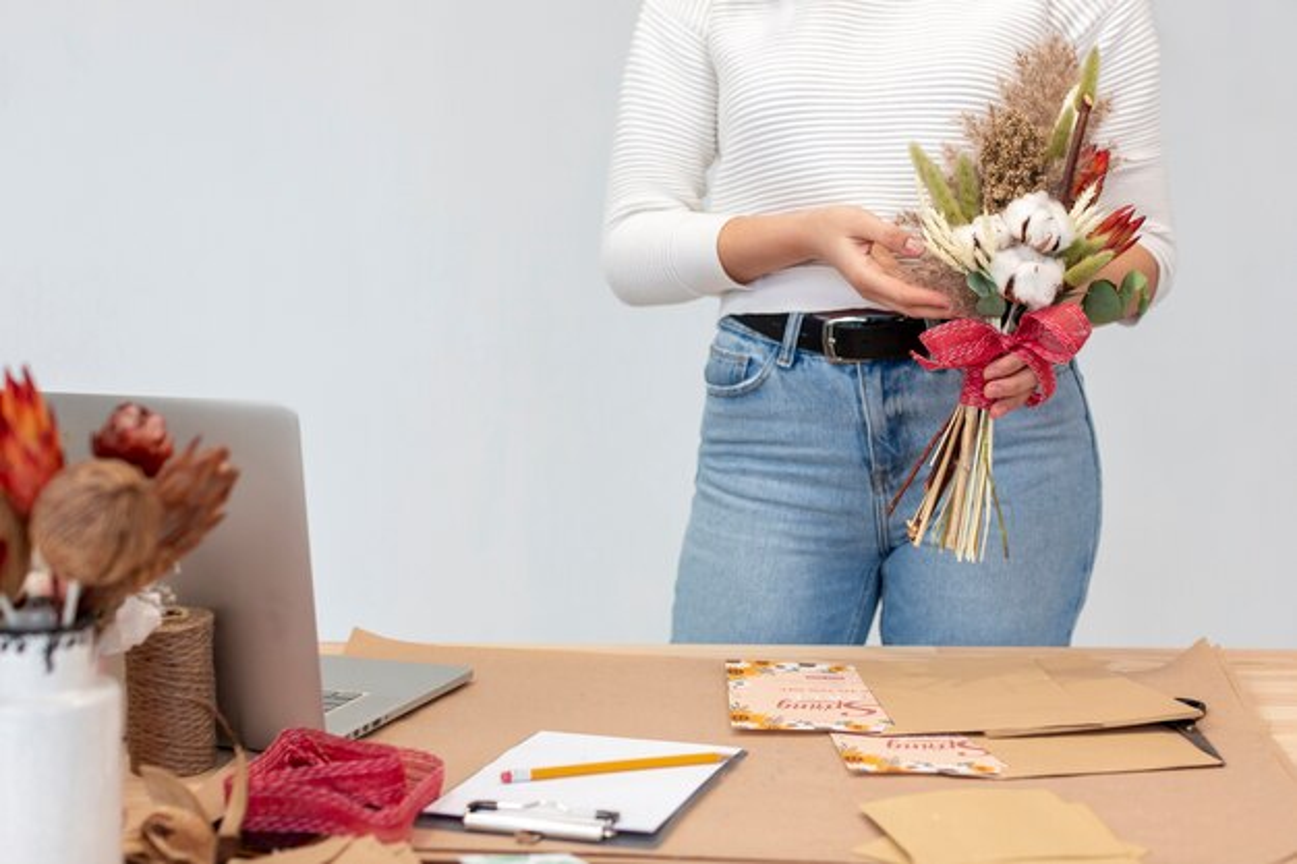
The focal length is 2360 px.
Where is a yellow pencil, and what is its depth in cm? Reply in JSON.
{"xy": [610, 767], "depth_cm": 183.9}
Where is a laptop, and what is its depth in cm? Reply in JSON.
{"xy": [266, 581], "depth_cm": 184.5}
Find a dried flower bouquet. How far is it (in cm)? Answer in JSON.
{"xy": [1016, 270], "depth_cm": 200.8}
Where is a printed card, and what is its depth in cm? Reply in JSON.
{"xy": [802, 697], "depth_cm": 205.2}
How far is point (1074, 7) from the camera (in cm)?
241.2
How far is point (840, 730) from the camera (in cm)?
195.6
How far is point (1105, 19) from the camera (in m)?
2.396
